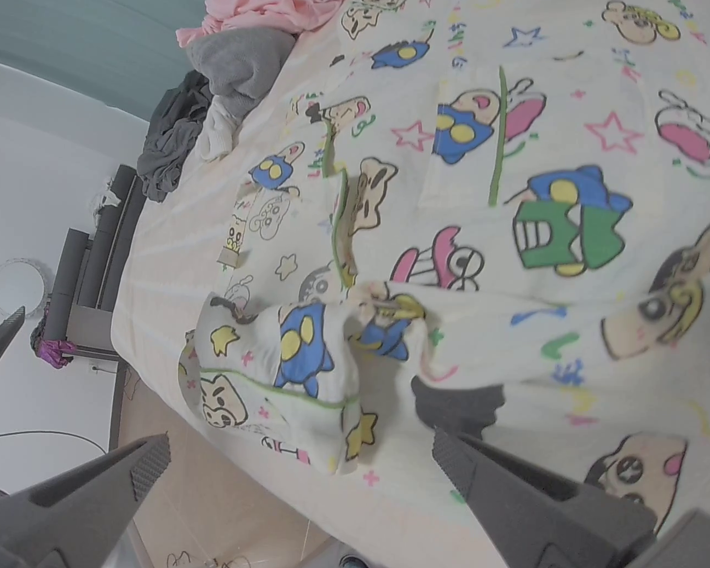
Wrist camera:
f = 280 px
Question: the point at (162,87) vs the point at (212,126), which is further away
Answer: The point at (162,87).

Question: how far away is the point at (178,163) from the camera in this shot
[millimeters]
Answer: 541 millimetres.

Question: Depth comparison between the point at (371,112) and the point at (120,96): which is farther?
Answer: The point at (120,96).

